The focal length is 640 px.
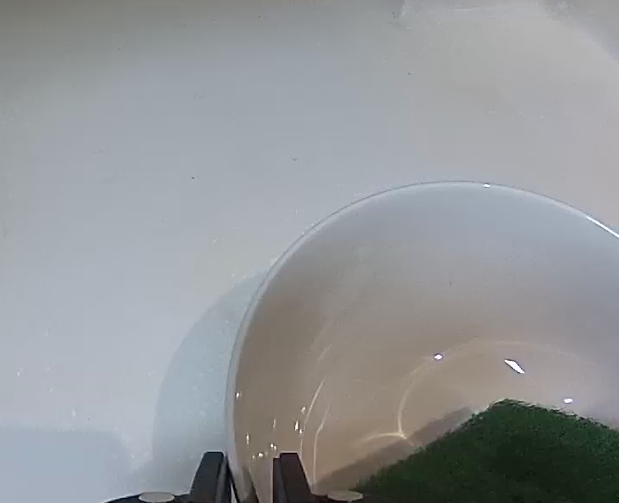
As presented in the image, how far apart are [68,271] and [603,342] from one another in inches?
8.38

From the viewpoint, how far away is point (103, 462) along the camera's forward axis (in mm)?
216

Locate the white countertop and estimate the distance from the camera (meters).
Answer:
[95, 170], 0.305 meters

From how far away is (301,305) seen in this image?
0.603 feet

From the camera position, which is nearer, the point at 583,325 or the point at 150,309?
the point at 583,325

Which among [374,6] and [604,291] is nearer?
[604,291]

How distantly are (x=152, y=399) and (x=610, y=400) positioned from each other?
6.43 inches

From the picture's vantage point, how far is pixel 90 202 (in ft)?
0.956

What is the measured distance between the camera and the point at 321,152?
1.058 feet

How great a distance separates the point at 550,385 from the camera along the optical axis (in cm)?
21.1

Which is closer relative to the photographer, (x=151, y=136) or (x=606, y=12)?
(x=151, y=136)

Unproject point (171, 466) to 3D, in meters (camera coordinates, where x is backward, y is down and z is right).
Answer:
(-0.217, 0.075, -0.048)

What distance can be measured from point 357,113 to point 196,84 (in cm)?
9.0

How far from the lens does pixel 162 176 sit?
1.001ft

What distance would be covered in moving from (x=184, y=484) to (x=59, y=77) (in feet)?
0.822

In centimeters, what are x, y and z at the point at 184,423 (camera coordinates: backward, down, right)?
(-22.8, 6.2, -4.5)

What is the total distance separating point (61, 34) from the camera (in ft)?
1.249

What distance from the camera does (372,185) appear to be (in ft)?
1.021
